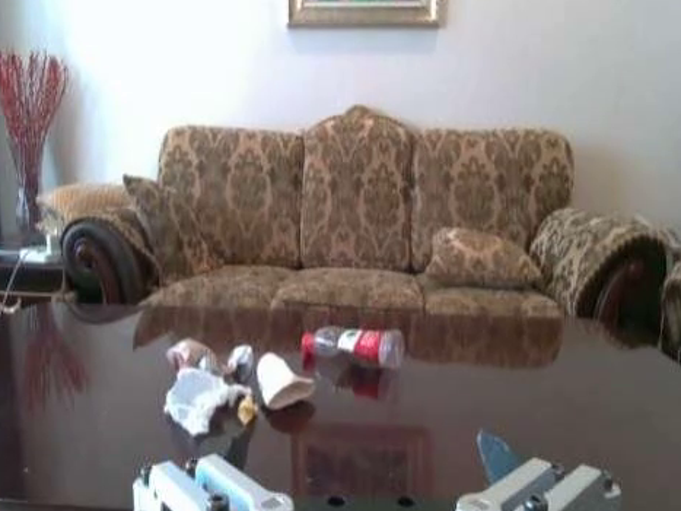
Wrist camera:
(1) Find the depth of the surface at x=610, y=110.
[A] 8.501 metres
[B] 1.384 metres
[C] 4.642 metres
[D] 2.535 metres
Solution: [D] 2.535 metres
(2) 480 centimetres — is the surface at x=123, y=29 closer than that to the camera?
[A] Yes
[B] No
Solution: [A] Yes
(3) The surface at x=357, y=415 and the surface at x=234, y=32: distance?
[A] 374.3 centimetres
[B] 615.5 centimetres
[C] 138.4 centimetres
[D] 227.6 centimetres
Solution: [D] 227.6 centimetres
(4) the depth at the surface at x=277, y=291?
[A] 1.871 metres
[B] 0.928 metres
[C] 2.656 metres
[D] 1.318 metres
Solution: [A] 1.871 metres
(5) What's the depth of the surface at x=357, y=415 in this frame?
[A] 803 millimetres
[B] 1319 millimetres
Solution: [A] 803 millimetres
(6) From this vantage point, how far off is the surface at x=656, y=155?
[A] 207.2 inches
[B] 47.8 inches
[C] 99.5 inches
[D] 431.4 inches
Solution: [C] 99.5 inches
